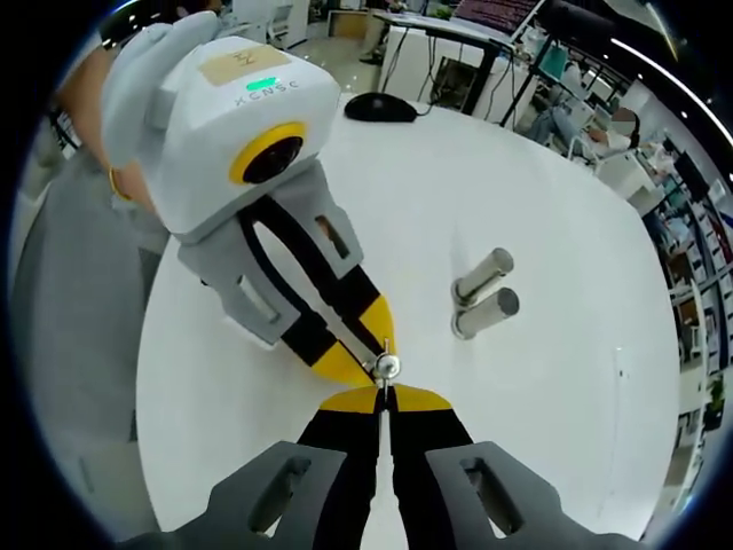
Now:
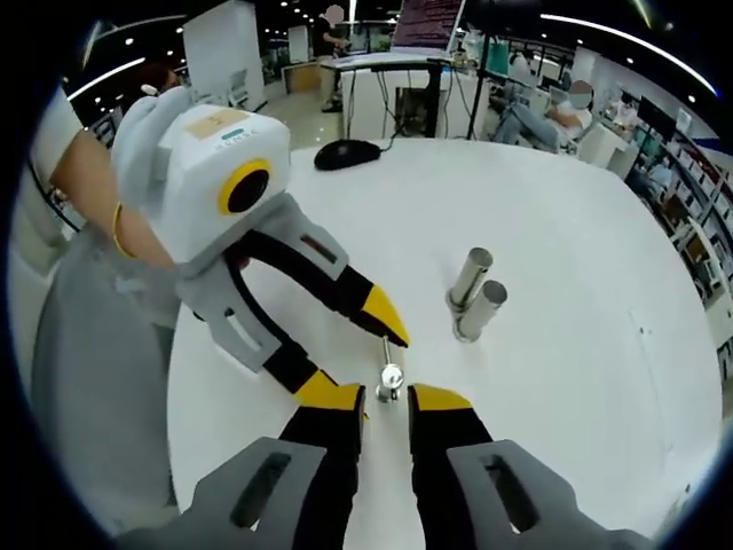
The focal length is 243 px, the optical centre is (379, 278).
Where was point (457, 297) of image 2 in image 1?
[464, 290]
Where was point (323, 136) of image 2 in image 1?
[355, 85]
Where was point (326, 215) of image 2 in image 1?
[347, 168]
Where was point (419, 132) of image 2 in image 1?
[454, 105]
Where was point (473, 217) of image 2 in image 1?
[497, 209]
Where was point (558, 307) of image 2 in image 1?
[554, 326]
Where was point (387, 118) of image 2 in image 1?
[427, 83]
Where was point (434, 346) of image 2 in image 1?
[429, 334]
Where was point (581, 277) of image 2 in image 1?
[582, 303]
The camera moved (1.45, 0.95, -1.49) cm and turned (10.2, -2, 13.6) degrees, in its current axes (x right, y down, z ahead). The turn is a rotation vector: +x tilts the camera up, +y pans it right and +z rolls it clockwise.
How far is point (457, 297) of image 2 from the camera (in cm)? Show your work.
Match in image 1: (464, 290)
Lens distortion: small
With the camera's turn undone = (464, 290) rotated by (-10.2, 2, -13.6) degrees = (481, 312)
Disparity in x = 481 − 457 = 24 px
Pixels from centre = 481 − 379 = 102 px
Depth = (focal length × move right − pixels from centre × move ahead) / disparity = (243 × 1.45 − 102 × (-1.49)) / 24 = (352.35 − (-151.98)) / 24 = 504.33 / 24 = 21.0 cm
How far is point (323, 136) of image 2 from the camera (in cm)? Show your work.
Match in image 1: (355, 85)
Lens distortion: too large to triangulate
Estimated depth ≈ 213.7 cm
